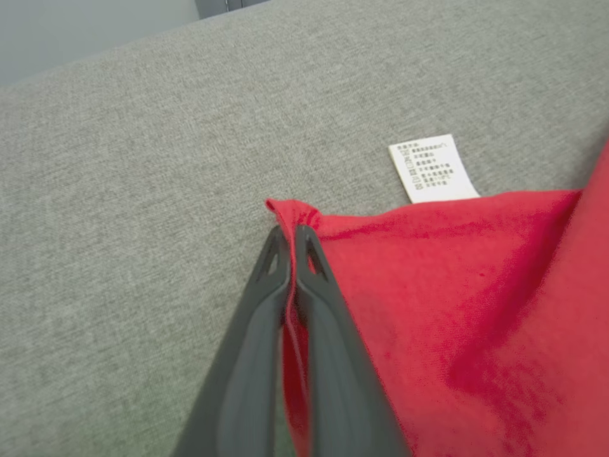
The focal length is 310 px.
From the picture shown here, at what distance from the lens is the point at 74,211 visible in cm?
10.9

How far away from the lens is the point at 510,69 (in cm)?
14.9

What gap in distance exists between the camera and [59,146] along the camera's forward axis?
0.12m

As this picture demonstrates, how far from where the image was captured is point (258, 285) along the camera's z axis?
0.08 m

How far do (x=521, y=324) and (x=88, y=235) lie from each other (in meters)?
0.15

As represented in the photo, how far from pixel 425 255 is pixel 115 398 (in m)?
0.11

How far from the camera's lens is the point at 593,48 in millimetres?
161

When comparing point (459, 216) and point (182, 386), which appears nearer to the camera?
point (182, 386)

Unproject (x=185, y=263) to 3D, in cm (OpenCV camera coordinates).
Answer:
(-4.0, 1.2, 10.3)

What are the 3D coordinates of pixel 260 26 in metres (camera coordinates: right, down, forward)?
(-0.023, -0.108, 0.161)

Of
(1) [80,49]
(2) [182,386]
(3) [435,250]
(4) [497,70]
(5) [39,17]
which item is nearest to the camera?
(2) [182,386]

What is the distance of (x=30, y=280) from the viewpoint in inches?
3.87

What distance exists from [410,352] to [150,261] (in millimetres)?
88

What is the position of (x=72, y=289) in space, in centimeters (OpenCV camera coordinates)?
(-7.8, 2.1, 9.8)

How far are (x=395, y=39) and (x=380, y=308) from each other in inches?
5.34

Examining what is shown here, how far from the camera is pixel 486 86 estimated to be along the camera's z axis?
0.14 meters

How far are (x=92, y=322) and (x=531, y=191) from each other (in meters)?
0.16

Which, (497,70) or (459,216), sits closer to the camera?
(459,216)

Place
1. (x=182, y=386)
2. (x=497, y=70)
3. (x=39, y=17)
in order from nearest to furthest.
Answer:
(x=182, y=386), (x=497, y=70), (x=39, y=17)

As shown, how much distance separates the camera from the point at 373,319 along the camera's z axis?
0.10 metres

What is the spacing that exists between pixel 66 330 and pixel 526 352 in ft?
0.46

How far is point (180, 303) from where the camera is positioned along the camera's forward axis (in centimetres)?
9.8

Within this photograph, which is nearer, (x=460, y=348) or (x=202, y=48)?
(x=460, y=348)
